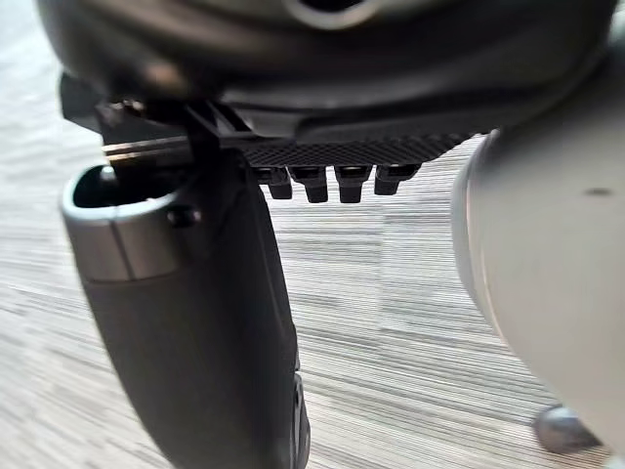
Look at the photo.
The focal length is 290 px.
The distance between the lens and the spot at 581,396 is 6.5cm.
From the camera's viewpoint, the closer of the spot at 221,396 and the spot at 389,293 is the spot at 221,396.
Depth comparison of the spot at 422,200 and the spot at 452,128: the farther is the spot at 422,200.
